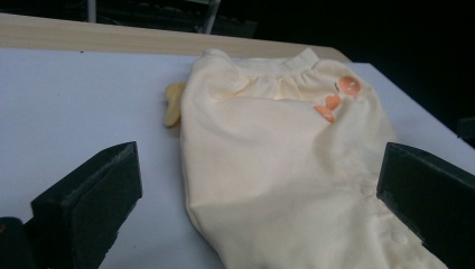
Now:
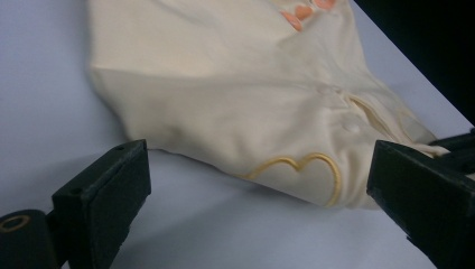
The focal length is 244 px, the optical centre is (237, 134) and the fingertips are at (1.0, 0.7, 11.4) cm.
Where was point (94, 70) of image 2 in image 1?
[191, 209]
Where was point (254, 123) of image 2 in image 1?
[320, 250]
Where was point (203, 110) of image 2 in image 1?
[279, 242]
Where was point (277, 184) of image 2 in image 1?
out of view
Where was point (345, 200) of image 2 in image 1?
out of view
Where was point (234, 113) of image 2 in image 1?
[303, 244]
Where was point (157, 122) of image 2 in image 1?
[248, 262]
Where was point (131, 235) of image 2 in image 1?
out of view
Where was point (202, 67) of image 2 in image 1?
[263, 184]
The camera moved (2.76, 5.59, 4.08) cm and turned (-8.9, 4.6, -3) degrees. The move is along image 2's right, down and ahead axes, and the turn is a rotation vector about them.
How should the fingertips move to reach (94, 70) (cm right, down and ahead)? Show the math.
In image 1: (191, 209)
Lens distortion: small
Without the rotation = (191, 209) rotated by (8.9, -4.6, 3) degrees = (169, 167)
Disparity in y = 167 - 70 = 97 px
Pixels from centre = 167 - 134 = 33 px
Depth = (focal length * move down - pixels from centre * move ahead) / disparity = (244 * 5.59 - 33 * 4.08) / 97 = (1363.96 - 134.64) / 97 = 1229.32 / 97 = 12.7 cm
Right of the camera ~ -7.6 cm
Down from the camera ~ -3.4 cm
Offset = (right, down, depth) - fingertips = (-7.6, -3.4, 12.7) - (1.0, 0.7, 11.4) = (-8.6, -4.1, 1.3) cm
Would the fingertips close on that exact spot? no
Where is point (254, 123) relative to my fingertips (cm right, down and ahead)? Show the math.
In image 1: (320, 250)
Lens distortion: small
Without the rotation = (320, 250) rotated by (8.9, -4.6, 3) degrees = (290, 208)
Disparity in y = 208 - 123 = 85 px
Pixels from centre = 208 - 134 = 74 px
Depth = (focal length * move down - pixels from centre * move ahead) / disparity = (244 * 5.59 - 74 * 4.08) / 85 = (1363.96 - 301.92) / 85 = 1062.04 / 85 = 12.5 cm
Right of the camera = (x - centre x) * depth / focal length = (254 - 237) * 12.5 / 244 = 0.9 cm
Down from the camera = (y - centre y) * depth / focal length = (123 - 134) * 12.5 / 244 = -0.6 cm
Offset = (right, down, depth) - fingertips = (0.9, -0.6, 12.5) - (1.0, 0.7, 11.4) = (-0.1, -1.3, 1.1) cm
Would the fingertips close on that exact spot? maybe
